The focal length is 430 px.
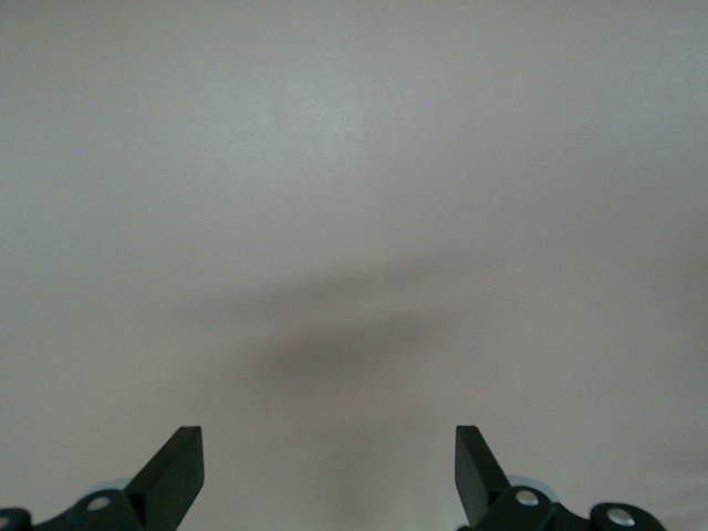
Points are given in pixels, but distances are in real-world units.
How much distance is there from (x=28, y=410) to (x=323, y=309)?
0.413 meters

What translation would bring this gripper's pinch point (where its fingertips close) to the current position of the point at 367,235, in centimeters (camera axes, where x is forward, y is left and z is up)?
(38.3, -2.4, 10.7)

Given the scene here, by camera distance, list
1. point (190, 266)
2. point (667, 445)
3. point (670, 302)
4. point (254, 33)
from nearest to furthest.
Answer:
point (254, 33), point (190, 266), point (670, 302), point (667, 445)

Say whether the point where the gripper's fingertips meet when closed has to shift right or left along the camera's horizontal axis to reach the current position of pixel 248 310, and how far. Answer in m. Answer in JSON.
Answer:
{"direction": "left", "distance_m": 0.131}

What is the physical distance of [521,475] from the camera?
2.047 feet

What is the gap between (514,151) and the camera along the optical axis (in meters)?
0.539

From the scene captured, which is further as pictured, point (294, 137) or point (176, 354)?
point (176, 354)

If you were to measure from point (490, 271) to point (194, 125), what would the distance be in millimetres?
414

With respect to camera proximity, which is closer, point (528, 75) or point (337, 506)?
point (528, 75)

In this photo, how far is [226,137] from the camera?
1.689ft

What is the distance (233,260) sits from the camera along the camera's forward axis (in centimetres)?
54.2

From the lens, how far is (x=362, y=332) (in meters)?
0.571

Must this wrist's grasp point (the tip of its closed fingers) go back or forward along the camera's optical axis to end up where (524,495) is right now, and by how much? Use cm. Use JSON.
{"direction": "back", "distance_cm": 6.1}

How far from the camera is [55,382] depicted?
55.6 centimetres

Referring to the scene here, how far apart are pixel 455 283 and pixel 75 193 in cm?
48.6

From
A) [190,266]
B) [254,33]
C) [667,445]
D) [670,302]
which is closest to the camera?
[254,33]

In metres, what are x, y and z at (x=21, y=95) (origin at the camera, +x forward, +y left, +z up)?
(0.492, 0.388, 0.202)

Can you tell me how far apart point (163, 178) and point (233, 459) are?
387 mm

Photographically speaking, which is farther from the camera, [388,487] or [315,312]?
[388,487]

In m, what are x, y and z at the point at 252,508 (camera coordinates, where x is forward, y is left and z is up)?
(0.607, 0.149, -0.339)

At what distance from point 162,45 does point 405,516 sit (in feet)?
2.298

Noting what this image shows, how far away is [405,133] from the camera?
52.7cm

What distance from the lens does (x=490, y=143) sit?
0.535 metres

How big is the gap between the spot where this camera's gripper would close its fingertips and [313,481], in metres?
0.504

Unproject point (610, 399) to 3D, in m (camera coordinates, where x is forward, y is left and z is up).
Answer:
(0.611, -0.363, -0.186)

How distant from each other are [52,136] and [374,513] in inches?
25.69

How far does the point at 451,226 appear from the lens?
55.2 centimetres
